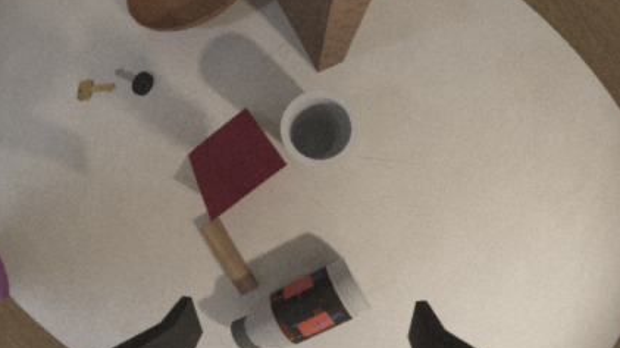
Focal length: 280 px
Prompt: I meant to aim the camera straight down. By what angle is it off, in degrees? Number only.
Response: 4

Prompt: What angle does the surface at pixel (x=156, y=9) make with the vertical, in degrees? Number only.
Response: 47

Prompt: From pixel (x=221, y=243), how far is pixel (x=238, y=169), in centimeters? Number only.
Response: 6.7

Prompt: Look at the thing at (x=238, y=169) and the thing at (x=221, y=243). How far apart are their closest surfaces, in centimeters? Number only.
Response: 0.9

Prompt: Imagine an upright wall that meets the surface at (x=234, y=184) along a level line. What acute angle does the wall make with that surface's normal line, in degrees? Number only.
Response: 36

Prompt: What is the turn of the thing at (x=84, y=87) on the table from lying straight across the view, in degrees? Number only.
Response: 5

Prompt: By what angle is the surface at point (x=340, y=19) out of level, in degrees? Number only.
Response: 90

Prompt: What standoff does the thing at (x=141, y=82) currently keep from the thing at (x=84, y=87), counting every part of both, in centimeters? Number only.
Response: 0.8

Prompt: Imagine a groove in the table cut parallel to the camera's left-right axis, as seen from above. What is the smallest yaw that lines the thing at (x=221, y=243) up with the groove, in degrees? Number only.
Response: 63

